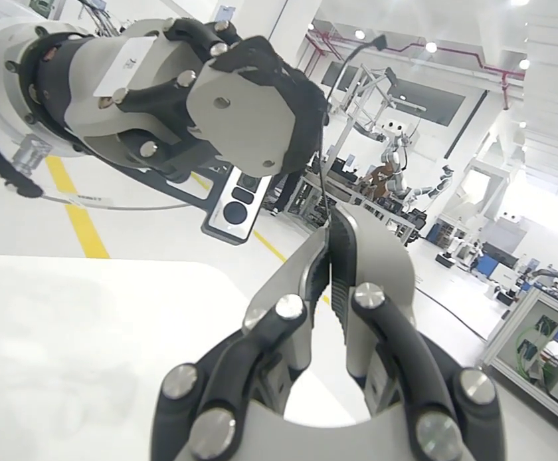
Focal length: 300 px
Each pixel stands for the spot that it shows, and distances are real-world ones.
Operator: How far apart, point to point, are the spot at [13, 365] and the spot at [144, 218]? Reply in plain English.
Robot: 2172 mm
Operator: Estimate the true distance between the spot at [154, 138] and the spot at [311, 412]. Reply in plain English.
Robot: roughly 407 mm
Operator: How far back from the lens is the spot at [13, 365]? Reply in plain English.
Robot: 315 mm, roughly.
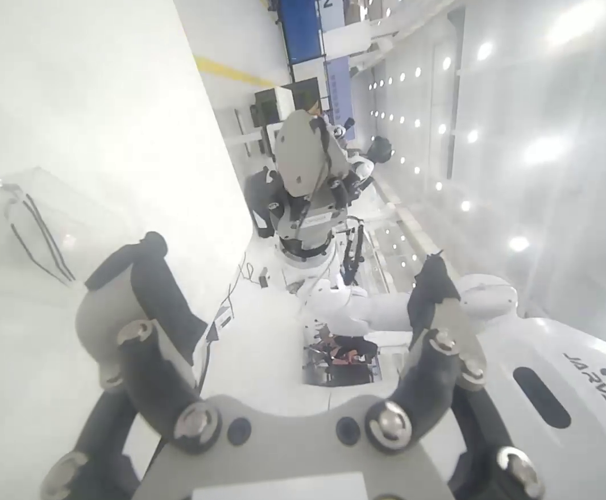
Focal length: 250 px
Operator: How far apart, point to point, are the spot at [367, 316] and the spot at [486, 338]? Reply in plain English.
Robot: 178 mm
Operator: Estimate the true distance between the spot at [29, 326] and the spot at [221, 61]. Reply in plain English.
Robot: roughly 2929 mm
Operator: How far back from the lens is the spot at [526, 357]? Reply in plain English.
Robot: 300 mm, roughly.
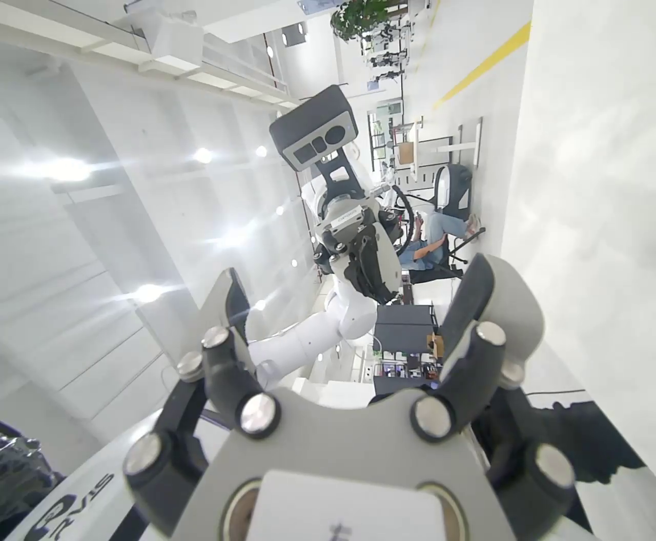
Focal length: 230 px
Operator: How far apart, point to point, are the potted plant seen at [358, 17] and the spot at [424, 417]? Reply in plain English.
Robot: 5988 mm
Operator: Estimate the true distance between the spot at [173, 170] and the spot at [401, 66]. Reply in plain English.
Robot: roughly 5683 mm
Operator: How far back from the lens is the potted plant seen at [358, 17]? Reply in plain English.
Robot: 4171 mm, roughly.
